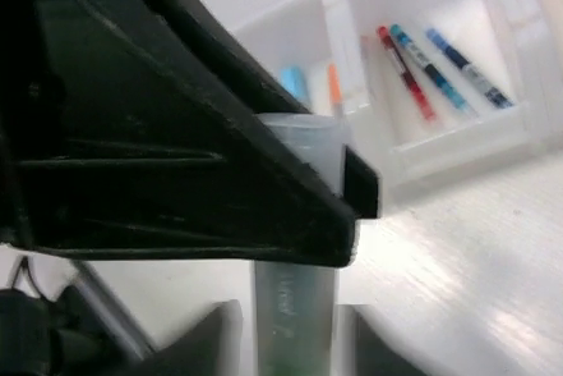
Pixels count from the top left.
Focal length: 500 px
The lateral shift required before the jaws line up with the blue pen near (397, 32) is 3 in right.
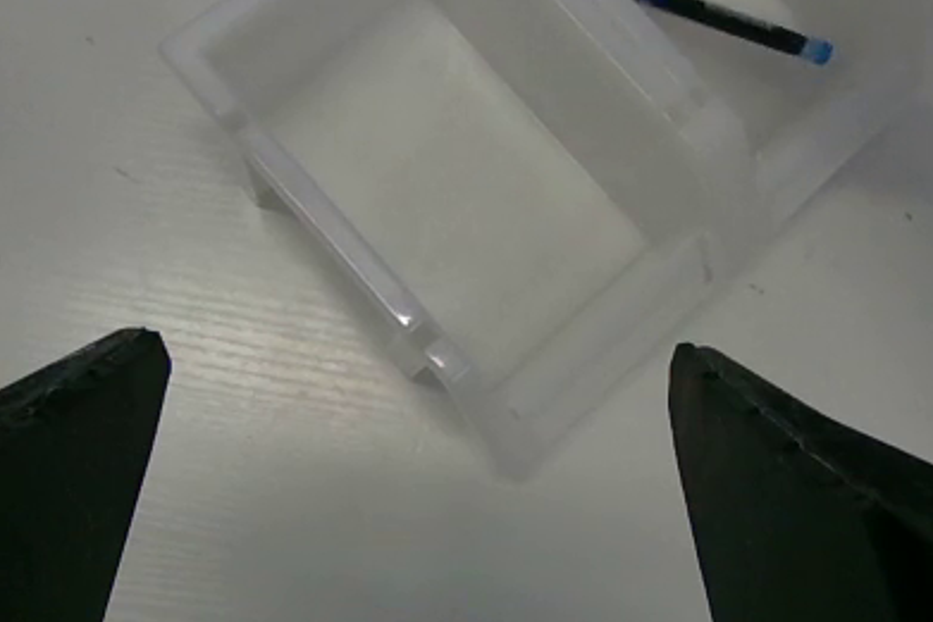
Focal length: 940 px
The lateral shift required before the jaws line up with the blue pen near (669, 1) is 4 in right.
